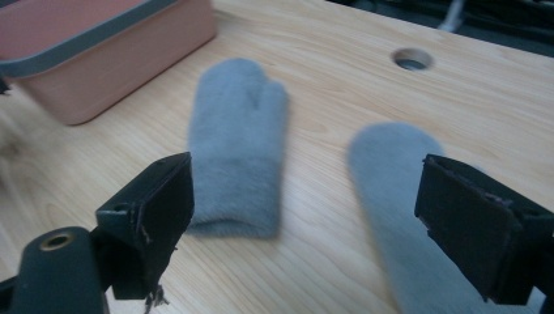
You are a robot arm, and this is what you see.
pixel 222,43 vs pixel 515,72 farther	Pixel 222,43
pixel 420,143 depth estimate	9.6 inches
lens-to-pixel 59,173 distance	11.2 inches
